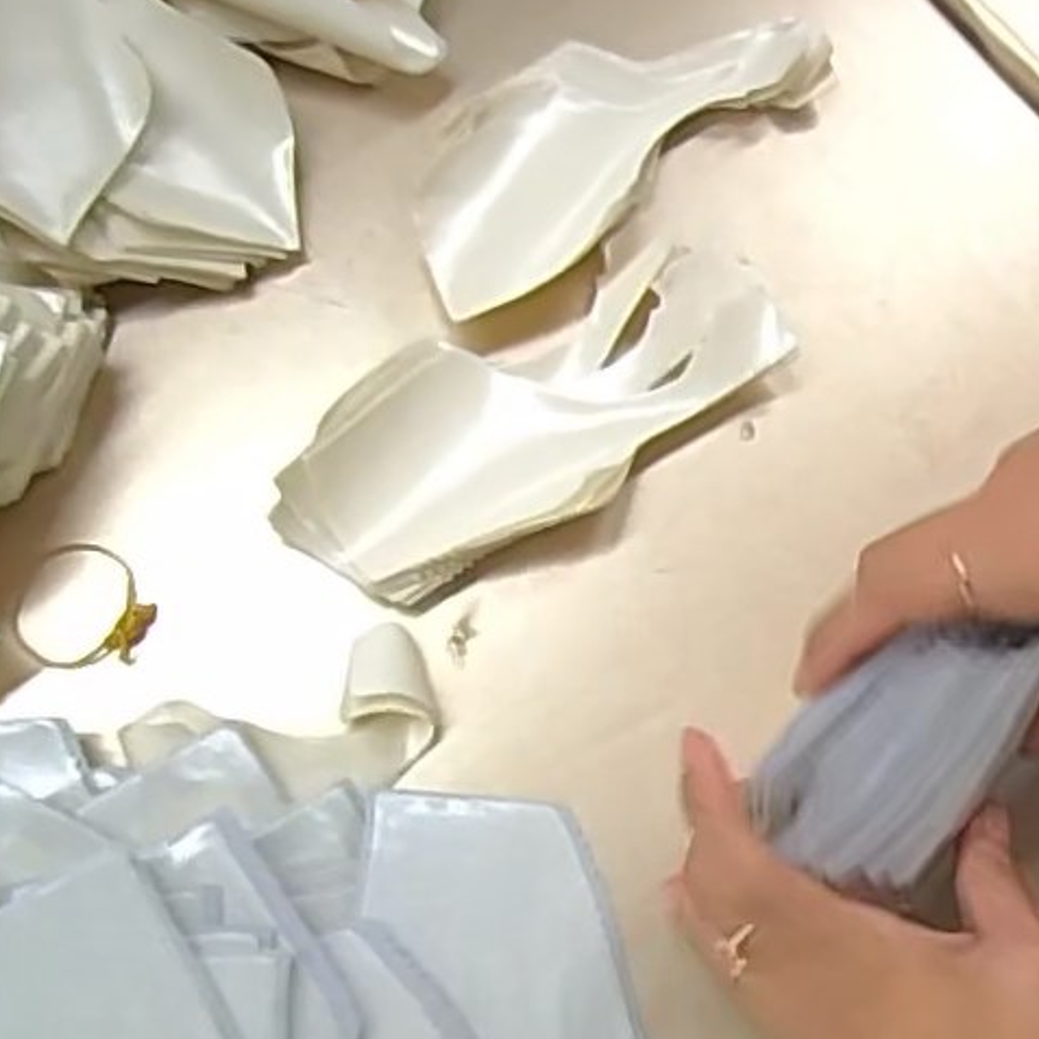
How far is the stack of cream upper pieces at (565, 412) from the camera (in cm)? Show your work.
Endpoints: (287, 544), (766, 289)
Actual span ≈ 20.0 cm
Span in the image = √((766 - 287)² + (544 - 289)²) = 543 px
Focal length ≈ 1290 px
Depth = focal length × actual span / span in the image = 1290 × 20.0 / 543 = 47.5 cm
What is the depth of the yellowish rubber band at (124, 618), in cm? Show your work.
Endpoints: (14, 612), (158, 612)
Actual span ≈ 5.1 cm
Span in the image = 158 - 14 = 144 px
Depth = focal length × actual span / span in the image = 1290 × 5.1 / 144 = 45.7 cm
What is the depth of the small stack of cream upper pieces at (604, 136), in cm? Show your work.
Endpoints: (433, 289), (810, 24)
Actual span ≈ 18.4 cm
Span in the image = √((810 - 433)² + (289 - 24)²) = 461 px
Depth = focal length × actual span / span in the image = 1290 × 18.4 / 461 = 51.5 cm
